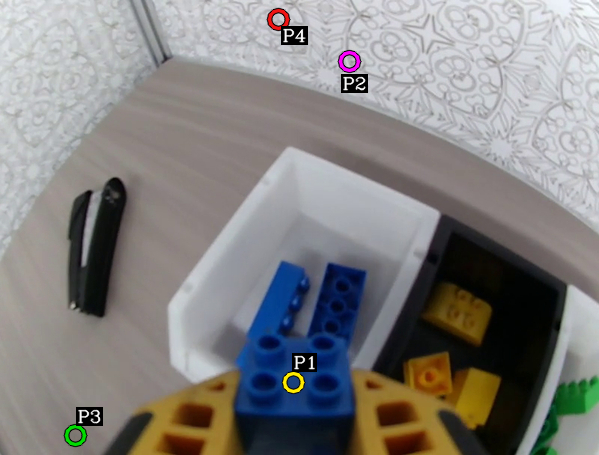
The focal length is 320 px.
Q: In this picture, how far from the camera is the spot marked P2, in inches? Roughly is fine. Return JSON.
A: {"answer_in": 14}
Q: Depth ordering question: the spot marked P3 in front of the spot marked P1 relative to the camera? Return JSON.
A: {"answer": false}
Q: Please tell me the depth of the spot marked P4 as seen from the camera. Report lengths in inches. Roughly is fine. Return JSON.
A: {"answer_in": 13}
